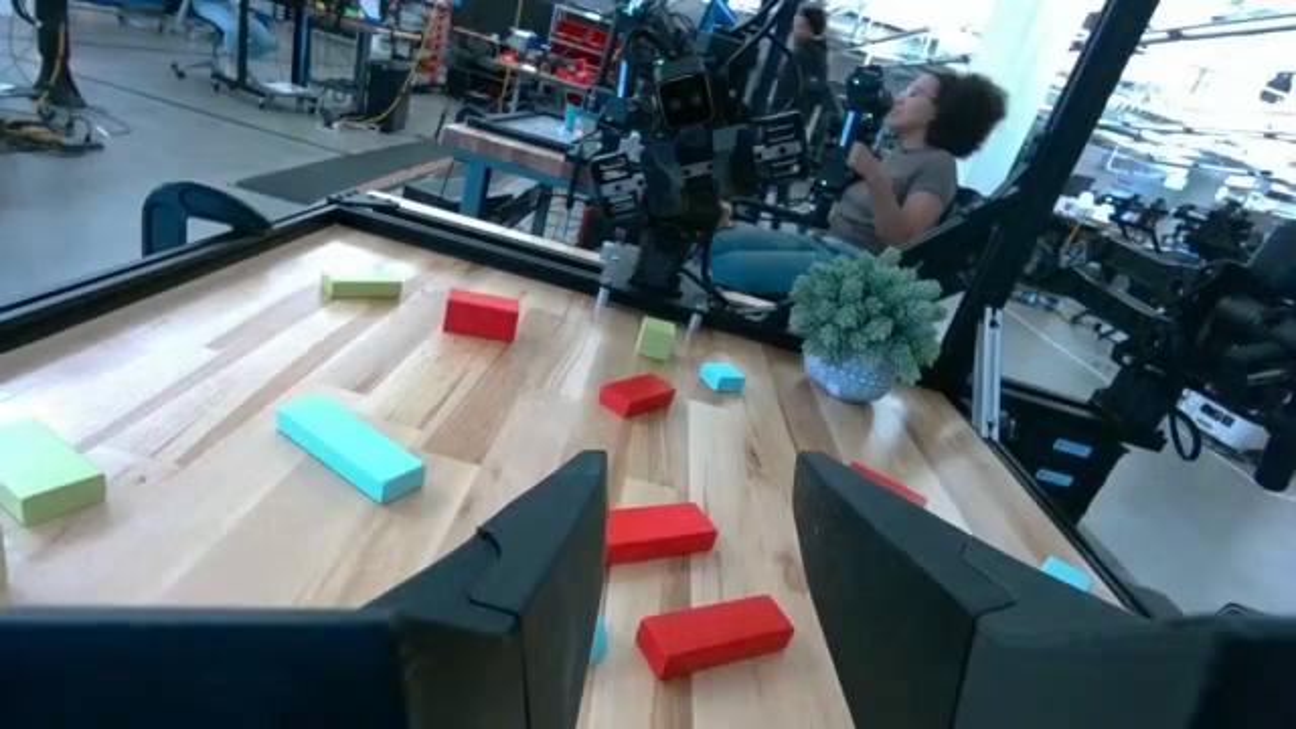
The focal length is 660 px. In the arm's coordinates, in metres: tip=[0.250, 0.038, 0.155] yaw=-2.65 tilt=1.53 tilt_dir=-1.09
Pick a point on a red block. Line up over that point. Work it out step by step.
Red block: pixel (709, 636)
Spot straight below the gripper: below the picture
Offset right in the picture ≈ 0.059 m
Offset up in the picture ≈ 0.137 m
Picture right, in the arm's axes = (cos(yaw), sin(yaw)) = (cos(-2.65), sin(-2.65)) = (-0.882, -0.472)
Picture up, in the arm's axes = (-sin(yaw), cos(yaw)) = (0.472, -0.882)
Move = offset right × picture right + offset up × picture up = 0.059 × (-0.882, -0.472) + 0.137 × (0.472, -0.882) = (0.013, -0.149) m
Goal = tip + move = (0.250, 0.038) + (0.013, -0.149) = (0.263, -0.111) m
Distance to move = √(0.013² + (-0.149)²) = 0.150 m
Lined up to begin with (within 0.02 m)? 0.150 ≥ 0.02, so no
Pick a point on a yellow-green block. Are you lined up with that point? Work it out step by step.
Yellow-green block: pixel (51, 482)
Spot straight below the gripper: below the picture
Offset right in the picture ≈ -0.234 m
Offset up in the picture ≈ 0.143 m
Picture right, in the arm's axes = (cos(yaw), sin(yaw)) = (cos(-2.65), sin(-2.65)) = (-0.882, -0.472)
Picture up, in the arm's axes = (-sin(yaw), cos(yaw)) = (0.472, -0.882)
Move = offset right × picture right + offset up × picture up = -0.234 × (-0.882, -0.472) + 0.143 × (0.472, -0.882) = (0.274, -0.016) m
Goal = tip + move = (0.250, 0.038) + (0.274, -0.016) = (0.524, 0.022) m
Distance to move = √(0.274² + (-0.016)²) = 0.274 m
Lined up (within 0.02 m)? 0.274 ≥ 0.02, so no
